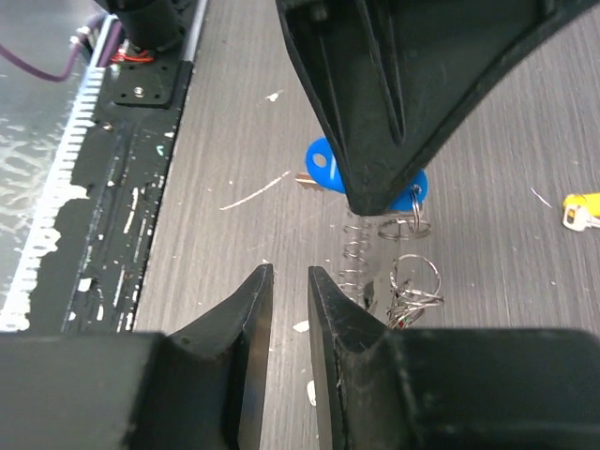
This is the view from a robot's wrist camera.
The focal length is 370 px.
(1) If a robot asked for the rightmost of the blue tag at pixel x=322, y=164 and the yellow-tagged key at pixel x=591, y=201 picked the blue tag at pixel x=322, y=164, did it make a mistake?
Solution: Yes
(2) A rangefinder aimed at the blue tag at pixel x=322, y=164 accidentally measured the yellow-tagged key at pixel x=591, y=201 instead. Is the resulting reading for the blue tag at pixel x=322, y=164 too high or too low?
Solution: Too high
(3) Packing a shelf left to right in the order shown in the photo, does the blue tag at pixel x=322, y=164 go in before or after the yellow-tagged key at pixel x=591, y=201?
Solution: Before
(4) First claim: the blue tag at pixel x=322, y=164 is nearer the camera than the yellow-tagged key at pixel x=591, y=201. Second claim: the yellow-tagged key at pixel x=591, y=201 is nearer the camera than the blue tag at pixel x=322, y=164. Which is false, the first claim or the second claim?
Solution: The second claim
